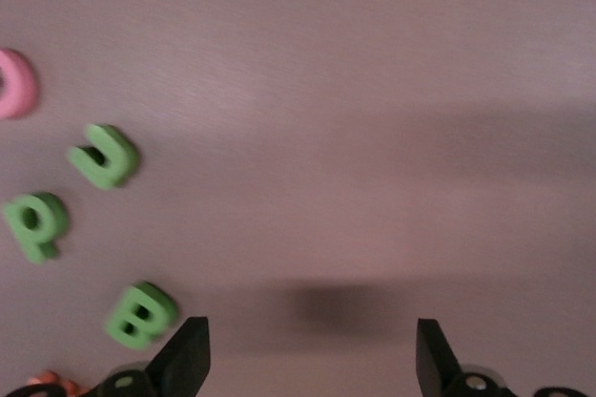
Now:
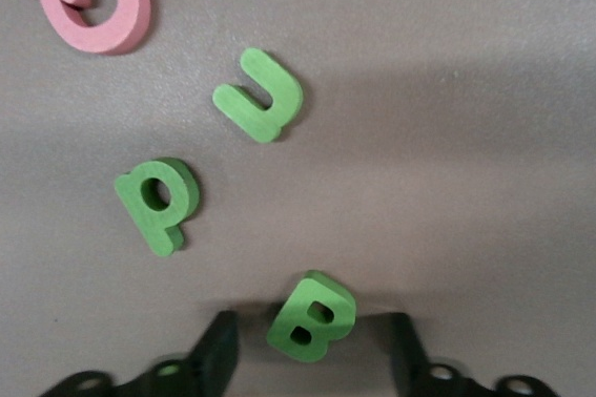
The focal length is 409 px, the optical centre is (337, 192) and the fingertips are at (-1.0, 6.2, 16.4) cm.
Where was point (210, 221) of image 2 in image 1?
[74, 239]
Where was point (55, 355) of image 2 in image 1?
out of view
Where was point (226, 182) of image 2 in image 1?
[84, 213]
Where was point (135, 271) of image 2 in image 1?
[14, 273]
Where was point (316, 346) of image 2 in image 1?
[140, 337]
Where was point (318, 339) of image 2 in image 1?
[141, 332]
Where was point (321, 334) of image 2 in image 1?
[143, 328]
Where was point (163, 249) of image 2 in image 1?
[36, 258]
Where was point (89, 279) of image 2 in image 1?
out of view
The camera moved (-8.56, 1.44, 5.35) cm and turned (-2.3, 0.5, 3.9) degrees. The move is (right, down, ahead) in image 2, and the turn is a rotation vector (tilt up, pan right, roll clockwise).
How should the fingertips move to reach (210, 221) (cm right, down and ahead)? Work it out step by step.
Match in image 1: (74, 239)
Lens distortion: small
Corrected for the turn = (74, 239) rotated by (2.3, -0.5, -3.9) degrees = (73, 241)
Disparity in x = 73 - 210 = -137 px
Pixels from centre = 73 - 337 = -264 px
Depth = (focal length · move right - pixels from centre · move ahead) / disparity = (409 · (-8.56) - (-264) · 5.35) / (-137) = (-3501.04 - (-1412.4)) / (-137) = -2088.64 / (-137) = 15.2 cm
Right of the camera = (x - centre x) · depth / focal length = (210 - 337) · 15.2 / 409 = -4.7 cm
Down from the camera = (y - centre y) · depth / focal length = (221 - 192) · 15.2 / 409 = 1.1 cm
Offset = (right, down, depth) - fingertips = (-4.7, 1.1, 15.2) - (-1.0, 6.2, 16.4) = (-3.7, -5.1, -1.2) cm
Would the fingertips close on that exact spot? no
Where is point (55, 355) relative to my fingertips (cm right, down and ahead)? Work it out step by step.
Match in image 1: out of view, so can't triangulate
Estimated depth ≈ 16.7 cm
Right of the camera ≈ -11.7 cm
Down from the camera ≈ 6.8 cm
Offset = (right, down, depth) - fingertips = (-11.7, 6.8, 16.7) - (-1.0, 6.2, 16.4) = (-10.7, 0.6, 0.3) cm
Would the fingertips close on that exact spot? no
